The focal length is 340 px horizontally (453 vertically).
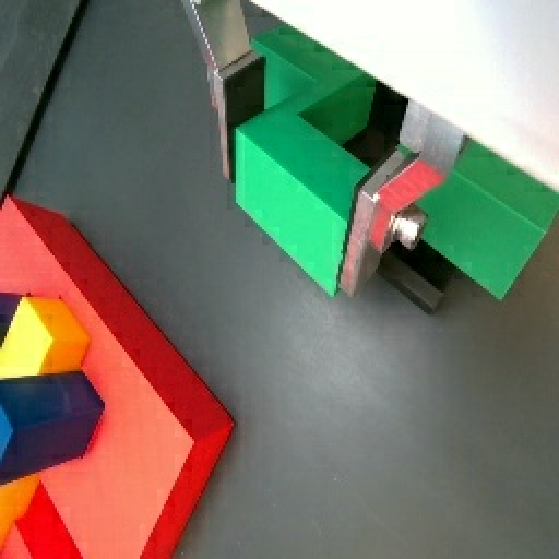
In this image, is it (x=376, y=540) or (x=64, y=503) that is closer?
(x=376, y=540)

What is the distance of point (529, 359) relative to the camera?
0.183 metres

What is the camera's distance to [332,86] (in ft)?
0.616

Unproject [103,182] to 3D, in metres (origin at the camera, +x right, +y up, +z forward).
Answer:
(-0.157, 0.069, 0.316)

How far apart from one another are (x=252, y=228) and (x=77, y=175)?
197 mm

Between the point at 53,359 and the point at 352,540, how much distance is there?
20.5cm

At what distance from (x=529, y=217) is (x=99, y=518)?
0.873 feet

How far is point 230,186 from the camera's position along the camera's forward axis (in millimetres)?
264

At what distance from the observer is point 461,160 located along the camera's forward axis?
160 millimetres

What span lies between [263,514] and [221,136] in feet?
0.605

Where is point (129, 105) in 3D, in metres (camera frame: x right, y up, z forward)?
(-0.131, 0.122, 0.312)

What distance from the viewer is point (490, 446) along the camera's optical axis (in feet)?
0.611

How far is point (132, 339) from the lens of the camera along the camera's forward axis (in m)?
0.236

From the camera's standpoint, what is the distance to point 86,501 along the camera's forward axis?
0.726 feet

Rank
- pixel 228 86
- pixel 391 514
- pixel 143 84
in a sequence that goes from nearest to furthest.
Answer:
1. pixel 228 86
2. pixel 391 514
3. pixel 143 84

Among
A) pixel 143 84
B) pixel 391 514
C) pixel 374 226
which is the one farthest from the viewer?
pixel 143 84

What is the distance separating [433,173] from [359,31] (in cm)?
4.3

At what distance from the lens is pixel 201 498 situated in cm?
24.9

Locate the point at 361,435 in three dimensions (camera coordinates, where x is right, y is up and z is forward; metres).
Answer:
(0.055, -0.072, 0.212)

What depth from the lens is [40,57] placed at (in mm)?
342

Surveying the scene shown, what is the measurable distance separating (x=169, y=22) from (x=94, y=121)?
10.1 cm

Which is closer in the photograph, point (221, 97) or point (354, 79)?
point (221, 97)

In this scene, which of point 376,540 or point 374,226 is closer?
point 374,226
